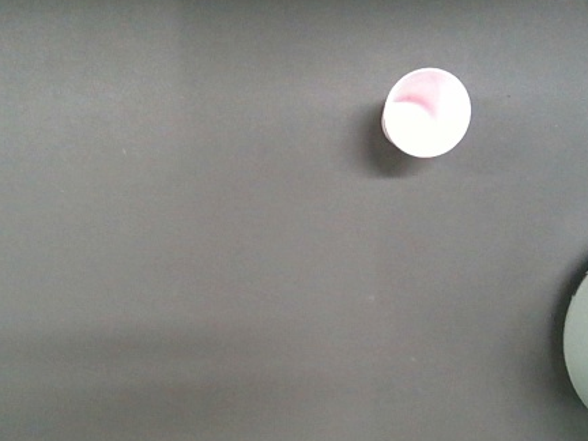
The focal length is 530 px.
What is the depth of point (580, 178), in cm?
55.2
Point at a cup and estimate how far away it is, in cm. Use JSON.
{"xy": [428, 108], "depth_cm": 53.0}
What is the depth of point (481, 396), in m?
0.601
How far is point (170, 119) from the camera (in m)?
0.550
